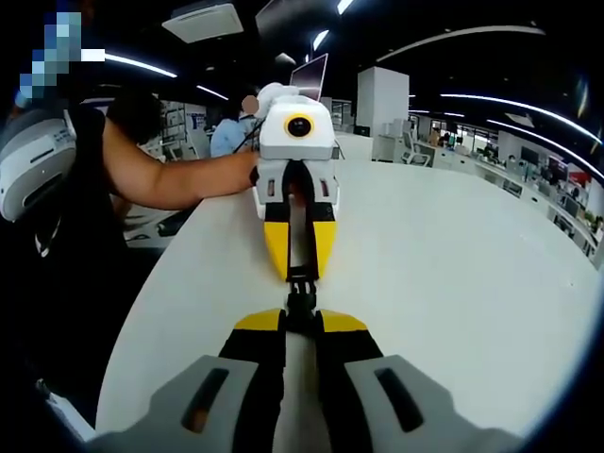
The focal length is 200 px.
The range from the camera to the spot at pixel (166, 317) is 12 cm.
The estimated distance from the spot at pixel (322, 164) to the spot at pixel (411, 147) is 343 cm.
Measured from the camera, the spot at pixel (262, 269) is 17 cm away.
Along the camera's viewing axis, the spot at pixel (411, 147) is 282 cm out.
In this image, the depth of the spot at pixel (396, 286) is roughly 15 cm.
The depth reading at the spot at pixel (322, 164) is 21 cm.
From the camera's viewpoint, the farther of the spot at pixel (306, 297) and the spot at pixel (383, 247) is the spot at pixel (383, 247).
